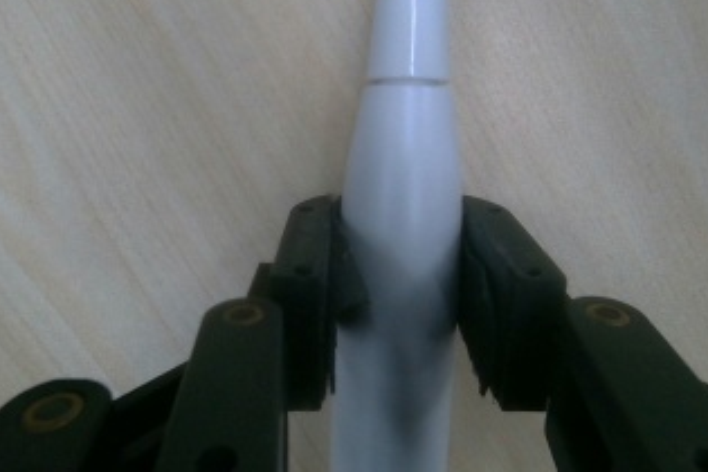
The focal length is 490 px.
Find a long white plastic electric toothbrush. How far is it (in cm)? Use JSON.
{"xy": [403, 171], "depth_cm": 8.2}
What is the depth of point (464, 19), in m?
0.106
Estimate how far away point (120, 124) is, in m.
0.112
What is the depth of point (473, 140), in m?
0.111
